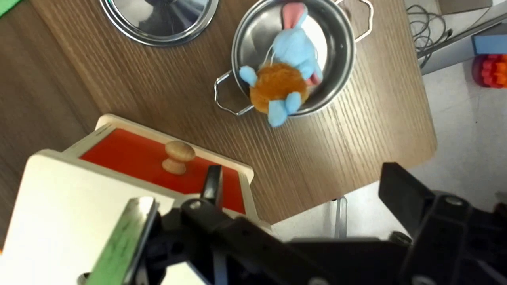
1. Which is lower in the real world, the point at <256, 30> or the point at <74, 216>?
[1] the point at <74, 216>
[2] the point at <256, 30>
2
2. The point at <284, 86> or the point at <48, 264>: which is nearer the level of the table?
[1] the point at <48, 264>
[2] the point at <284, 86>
2
